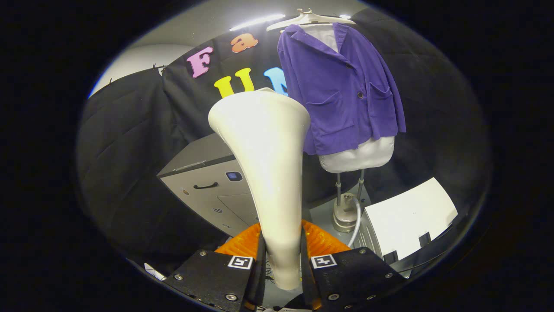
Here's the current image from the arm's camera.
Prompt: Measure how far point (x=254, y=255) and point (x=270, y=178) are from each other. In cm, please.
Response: 6.8 centimeters.

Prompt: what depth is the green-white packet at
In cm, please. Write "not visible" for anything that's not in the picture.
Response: not visible

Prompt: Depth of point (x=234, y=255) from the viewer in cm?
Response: 7.4 centimeters.

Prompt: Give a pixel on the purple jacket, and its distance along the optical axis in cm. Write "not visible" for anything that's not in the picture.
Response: (x=342, y=86), 35.9 centimeters

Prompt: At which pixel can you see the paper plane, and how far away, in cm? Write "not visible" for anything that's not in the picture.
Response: not visible

